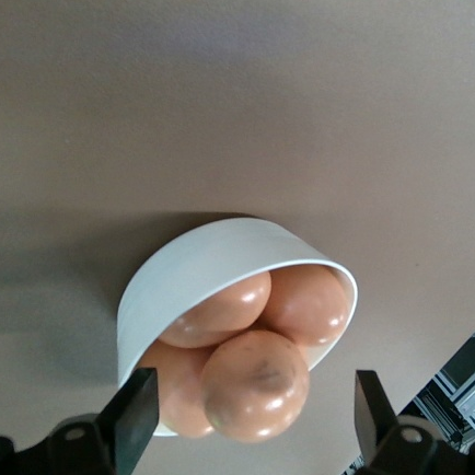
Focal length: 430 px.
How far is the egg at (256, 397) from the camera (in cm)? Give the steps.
Physical size ≈ 4.4 cm
Endpoints: (256, 331), (256, 441)
Size in pixels = 441 - 331 = 110 px
Depth = focal length · physical size / size in pixels = 430 · 4.4 / 110 = 17.2 cm
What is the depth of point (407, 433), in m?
0.109
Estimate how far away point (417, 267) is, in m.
0.342
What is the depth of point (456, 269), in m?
0.390
